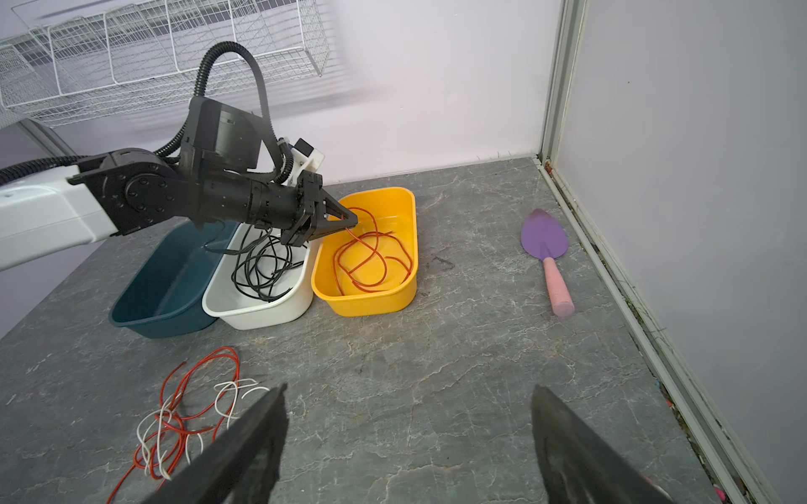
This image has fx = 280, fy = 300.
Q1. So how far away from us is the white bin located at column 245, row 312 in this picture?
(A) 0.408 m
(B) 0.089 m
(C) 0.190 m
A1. (A)

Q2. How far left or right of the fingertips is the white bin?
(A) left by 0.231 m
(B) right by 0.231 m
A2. (A)

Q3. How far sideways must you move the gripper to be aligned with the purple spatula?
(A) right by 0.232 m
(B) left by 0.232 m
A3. (A)

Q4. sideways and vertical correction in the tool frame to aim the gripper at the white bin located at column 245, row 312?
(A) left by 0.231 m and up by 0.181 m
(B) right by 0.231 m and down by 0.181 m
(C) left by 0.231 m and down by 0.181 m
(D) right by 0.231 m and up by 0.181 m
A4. (C)

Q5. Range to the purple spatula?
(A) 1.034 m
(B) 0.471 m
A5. (B)

